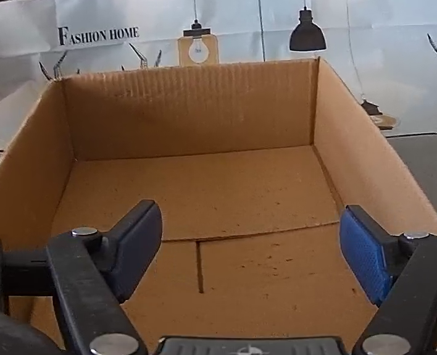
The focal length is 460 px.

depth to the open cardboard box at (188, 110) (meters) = 0.47
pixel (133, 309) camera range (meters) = 0.34
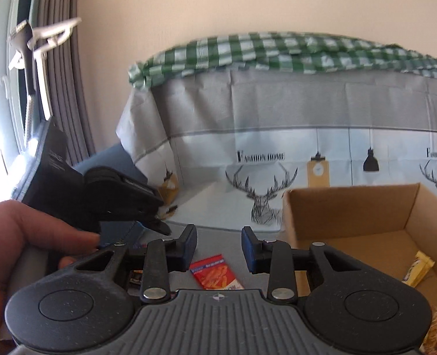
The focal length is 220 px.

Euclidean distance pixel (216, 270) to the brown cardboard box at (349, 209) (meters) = 0.24
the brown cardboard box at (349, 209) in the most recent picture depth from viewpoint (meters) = 0.31
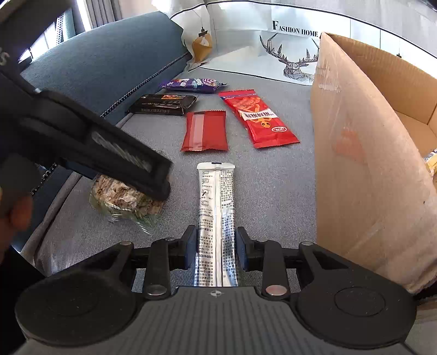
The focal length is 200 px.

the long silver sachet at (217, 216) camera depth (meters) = 0.16
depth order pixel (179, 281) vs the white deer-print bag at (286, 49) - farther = white deer-print bag at (286, 49)
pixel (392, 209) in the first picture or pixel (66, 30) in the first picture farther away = pixel (66, 30) in the first picture
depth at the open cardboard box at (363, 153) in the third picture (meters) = 0.09
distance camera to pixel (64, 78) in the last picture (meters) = 0.18
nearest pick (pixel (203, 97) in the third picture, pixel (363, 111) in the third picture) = pixel (363, 111) in the third picture
